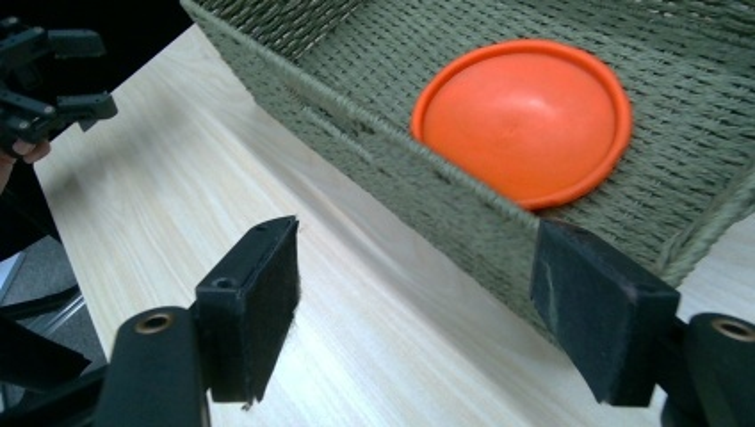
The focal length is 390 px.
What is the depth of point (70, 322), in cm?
128.4
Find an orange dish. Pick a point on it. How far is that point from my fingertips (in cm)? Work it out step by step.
Where the fingertips would meet: pixel (407, 243), depth ≈ 11.2 cm
Orange dish: pixel (524, 114), depth ≈ 28.7 cm
Forward = object depth - fingertip depth = 28.7 - 11.2 = 17.5 cm
Right of the fingertips ≈ 10.2 cm
Down from the fingertips ≈ -8.3 cm
Total distance = sqrt(forward^2 + right^2 + down^2) = sqrt(17.5^2 + 10.2^2 + (-8.3)^2) = 21.9 cm
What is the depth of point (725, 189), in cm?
22.5
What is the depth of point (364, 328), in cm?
26.7
